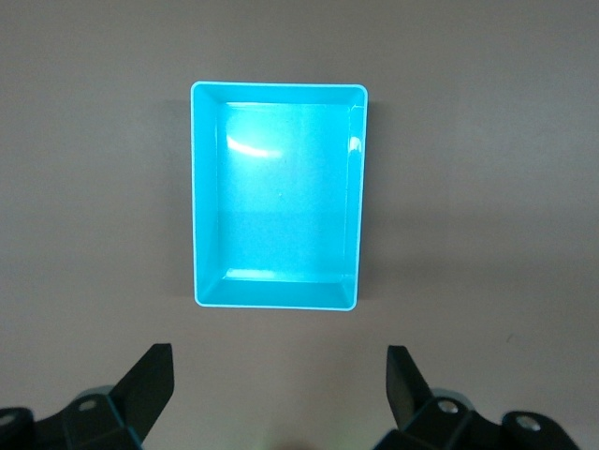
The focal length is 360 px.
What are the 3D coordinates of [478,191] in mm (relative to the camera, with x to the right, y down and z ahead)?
(298, -63, 611)

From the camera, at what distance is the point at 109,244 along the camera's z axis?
63.0cm

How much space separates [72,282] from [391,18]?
70.2 cm

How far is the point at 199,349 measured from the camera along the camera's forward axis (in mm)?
659

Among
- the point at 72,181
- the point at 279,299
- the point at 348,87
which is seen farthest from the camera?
the point at 72,181

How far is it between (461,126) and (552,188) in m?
0.191

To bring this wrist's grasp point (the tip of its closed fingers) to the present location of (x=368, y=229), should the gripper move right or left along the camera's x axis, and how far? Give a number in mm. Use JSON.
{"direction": "right", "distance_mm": 123}

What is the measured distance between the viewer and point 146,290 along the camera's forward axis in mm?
643

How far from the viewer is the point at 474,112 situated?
23.29 inches

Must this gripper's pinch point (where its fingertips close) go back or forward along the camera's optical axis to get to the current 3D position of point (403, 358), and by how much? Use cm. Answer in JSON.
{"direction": "back", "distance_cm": 2.9}

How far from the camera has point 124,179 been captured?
613 millimetres

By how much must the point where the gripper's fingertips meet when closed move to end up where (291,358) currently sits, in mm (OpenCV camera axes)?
(-10, 174, 496)

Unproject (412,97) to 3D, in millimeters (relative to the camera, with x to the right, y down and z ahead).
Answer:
(179, -215, 589)

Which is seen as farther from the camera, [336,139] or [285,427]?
[285,427]

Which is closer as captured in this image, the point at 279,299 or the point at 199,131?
the point at 199,131

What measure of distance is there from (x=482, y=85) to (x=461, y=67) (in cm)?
4.6

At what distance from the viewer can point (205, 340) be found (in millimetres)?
656

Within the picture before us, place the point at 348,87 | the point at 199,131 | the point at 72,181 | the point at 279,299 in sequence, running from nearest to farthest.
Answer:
the point at 348,87
the point at 199,131
the point at 279,299
the point at 72,181

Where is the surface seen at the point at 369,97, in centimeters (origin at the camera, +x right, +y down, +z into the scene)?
(10.9, -21.3, 58.9)

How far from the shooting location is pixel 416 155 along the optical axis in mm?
603

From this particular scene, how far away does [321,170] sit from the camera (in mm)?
609

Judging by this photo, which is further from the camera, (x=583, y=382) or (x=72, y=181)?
(x=583, y=382)

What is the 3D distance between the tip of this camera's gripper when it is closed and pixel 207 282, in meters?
0.437

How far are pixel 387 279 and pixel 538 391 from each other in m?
0.360

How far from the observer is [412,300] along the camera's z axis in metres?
0.642

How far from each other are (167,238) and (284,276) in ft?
0.699

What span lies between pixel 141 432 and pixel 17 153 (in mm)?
675
